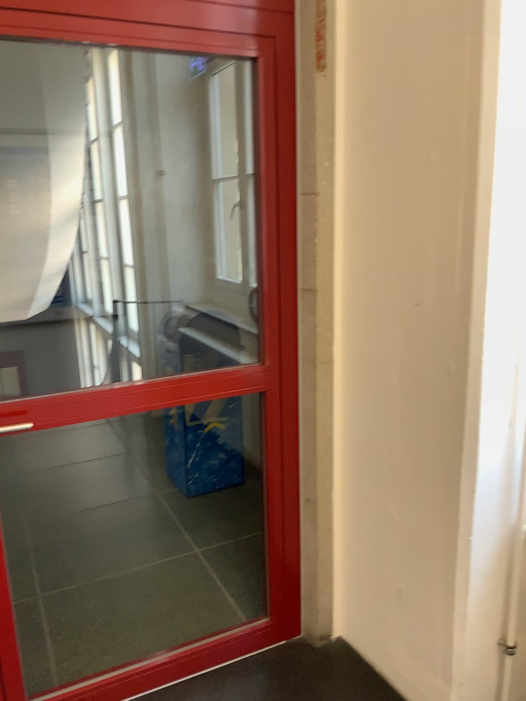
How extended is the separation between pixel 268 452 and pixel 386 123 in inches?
44.5

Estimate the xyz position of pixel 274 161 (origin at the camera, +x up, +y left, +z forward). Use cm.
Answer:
(56, -4, 182)

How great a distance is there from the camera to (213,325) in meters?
3.29

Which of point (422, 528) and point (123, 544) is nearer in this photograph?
point (422, 528)

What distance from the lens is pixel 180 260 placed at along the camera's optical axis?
4352mm

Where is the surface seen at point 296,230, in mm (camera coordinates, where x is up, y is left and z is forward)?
(365, -110, 1884)

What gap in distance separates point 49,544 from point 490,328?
236cm

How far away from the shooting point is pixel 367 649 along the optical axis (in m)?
2.10

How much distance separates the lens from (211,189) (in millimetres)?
4141

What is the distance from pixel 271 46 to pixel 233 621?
6.90 feet

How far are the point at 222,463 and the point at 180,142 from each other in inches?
90.1

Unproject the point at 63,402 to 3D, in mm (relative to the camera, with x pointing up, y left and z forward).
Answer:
(-171, 569, 1669)

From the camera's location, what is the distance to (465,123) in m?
1.43

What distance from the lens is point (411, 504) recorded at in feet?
5.94

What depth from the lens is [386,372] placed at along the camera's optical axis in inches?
72.4

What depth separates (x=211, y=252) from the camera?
14.0 ft

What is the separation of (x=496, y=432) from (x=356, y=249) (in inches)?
27.7

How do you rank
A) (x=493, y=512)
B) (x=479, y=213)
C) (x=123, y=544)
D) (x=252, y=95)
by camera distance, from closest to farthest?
(x=479, y=213)
(x=493, y=512)
(x=123, y=544)
(x=252, y=95)

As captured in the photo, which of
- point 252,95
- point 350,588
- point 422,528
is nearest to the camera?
point 422,528

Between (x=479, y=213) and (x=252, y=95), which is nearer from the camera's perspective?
(x=479, y=213)

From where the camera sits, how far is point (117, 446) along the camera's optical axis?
13.4ft

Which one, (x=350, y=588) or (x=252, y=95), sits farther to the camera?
(x=252, y=95)

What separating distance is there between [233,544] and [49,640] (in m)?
0.93
